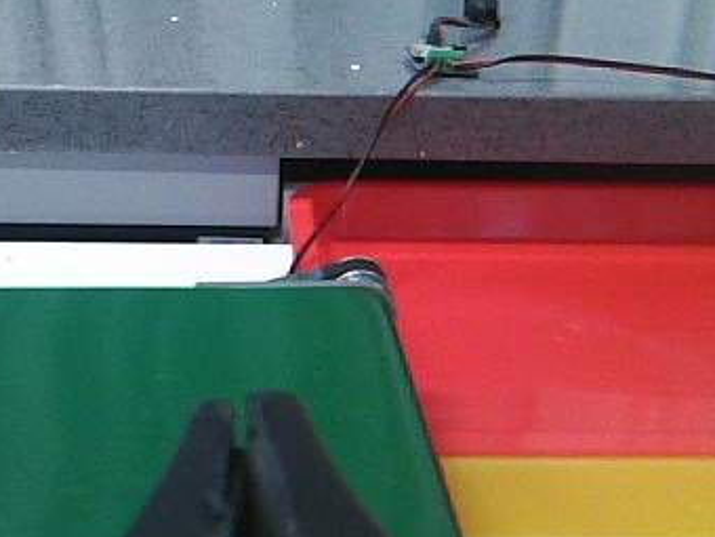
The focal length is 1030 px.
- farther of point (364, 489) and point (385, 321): point (385, 321)
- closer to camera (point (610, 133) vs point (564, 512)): point (564, 512)
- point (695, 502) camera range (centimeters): 39.7
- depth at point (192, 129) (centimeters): 55.8
